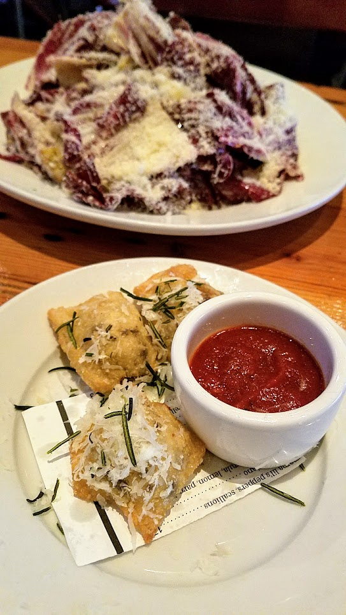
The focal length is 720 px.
Input: How far does the red marinara sauce at (257, 369) extend at its longest, in cm? Don't use digits.
Output: six centimetres
Input: the golden fried pastry at (134, 457), width
Report lengths in cm. Don't use digits.
Output: five centimetres
Input: How long is the rosemary needle on plate at (282, 494), in cm? Don't use digits.
Output: two centimetres
